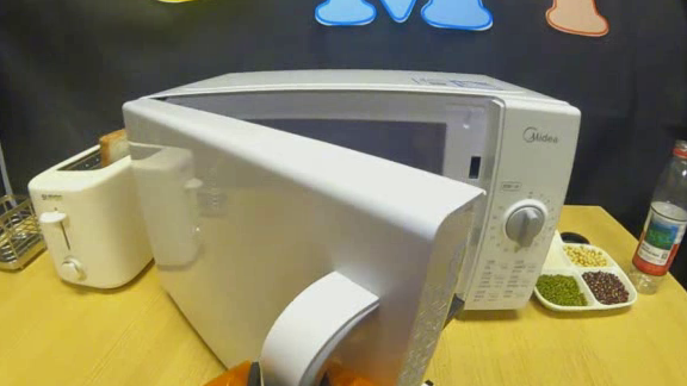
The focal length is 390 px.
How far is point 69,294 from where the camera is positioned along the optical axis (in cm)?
39.2

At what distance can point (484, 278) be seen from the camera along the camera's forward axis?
34.3cm

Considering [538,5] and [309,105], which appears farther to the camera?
[538,5]

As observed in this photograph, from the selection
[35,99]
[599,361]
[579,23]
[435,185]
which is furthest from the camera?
[35,99]

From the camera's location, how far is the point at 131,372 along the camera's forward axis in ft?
0.94

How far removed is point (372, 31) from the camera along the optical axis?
2.176ft

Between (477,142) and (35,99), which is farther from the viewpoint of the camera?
(35,99)

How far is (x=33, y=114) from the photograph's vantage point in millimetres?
718

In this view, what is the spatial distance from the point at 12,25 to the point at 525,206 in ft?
3.69

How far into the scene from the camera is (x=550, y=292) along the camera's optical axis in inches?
15.48

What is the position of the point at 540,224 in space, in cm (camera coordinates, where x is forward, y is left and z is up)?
(30.5, -17.1, -2.8)

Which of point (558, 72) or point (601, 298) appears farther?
point (558, 72)

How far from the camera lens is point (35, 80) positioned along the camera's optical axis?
684 mm

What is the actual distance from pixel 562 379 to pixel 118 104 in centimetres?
90.9

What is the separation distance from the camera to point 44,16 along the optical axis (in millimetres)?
626

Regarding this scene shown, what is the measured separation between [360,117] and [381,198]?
19.9cm

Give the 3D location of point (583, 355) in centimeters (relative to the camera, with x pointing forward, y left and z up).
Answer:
(29.7, -24.3, -17.3)

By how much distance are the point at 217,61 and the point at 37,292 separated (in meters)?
0.57

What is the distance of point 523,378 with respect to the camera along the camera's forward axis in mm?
284

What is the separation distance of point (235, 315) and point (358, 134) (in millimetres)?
180

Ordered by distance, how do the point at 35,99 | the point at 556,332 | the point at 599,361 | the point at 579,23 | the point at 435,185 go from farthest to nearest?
the point at 35,99 > the point at 579,23 > the point at 556,332 > the point at 599,361 > the point at 435,185

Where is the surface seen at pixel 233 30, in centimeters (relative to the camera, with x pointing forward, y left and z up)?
(66.9, 19.9, 36.2)

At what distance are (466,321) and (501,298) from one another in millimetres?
44
